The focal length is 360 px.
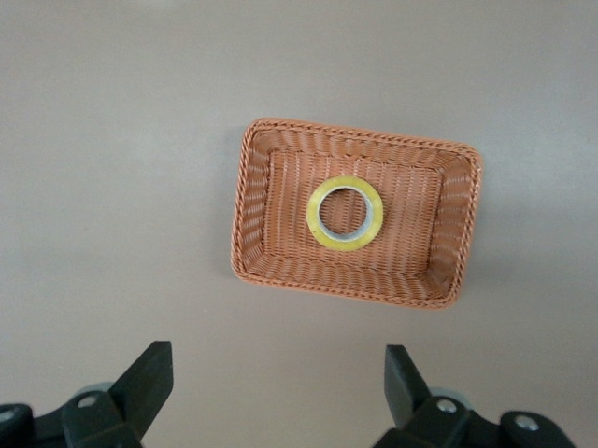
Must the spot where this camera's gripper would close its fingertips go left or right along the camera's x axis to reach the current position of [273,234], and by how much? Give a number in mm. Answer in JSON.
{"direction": "left", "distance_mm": 37}

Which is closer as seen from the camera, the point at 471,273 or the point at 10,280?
the point at 471,273

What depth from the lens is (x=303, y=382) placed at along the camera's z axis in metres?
0.63

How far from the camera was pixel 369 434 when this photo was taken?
636mm

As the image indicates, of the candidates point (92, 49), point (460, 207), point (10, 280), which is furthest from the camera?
point (10, 280)

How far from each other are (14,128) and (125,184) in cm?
21.0

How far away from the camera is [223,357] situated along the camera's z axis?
2.081ft

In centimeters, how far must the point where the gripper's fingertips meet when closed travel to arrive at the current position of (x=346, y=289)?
39.5

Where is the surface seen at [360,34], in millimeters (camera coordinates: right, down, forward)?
(90, -299, 554)

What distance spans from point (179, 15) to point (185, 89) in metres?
0.11

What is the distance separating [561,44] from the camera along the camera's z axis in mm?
538

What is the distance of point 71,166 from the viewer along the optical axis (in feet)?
1.99

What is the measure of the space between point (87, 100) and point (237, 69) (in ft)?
0.84

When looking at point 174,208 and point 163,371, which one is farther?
point 174,208

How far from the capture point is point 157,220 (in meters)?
0.61

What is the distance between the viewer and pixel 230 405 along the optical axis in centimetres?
64.5

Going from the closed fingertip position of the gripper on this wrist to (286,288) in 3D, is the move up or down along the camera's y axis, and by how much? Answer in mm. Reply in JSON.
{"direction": "down", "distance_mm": 30}

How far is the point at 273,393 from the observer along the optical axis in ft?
2.09

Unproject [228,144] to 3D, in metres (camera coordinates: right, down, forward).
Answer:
(-0.119, -0.136, 0.587)

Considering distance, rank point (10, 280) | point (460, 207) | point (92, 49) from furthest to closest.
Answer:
point (10, 280), point (92, 49), point (460, 207)

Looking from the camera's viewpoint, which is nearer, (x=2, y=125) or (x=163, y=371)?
(x=163, y=371)

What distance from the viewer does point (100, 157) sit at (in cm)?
60.2

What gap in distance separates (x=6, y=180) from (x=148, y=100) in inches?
11.37

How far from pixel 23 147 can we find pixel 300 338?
1.873 ft

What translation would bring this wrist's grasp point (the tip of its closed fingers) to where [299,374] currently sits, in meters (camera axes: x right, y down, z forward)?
(0.006, 0.194, 0.465)

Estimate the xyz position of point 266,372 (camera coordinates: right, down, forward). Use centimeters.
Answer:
(-6.2, 25.4, 63.3)

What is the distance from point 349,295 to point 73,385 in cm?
53.8
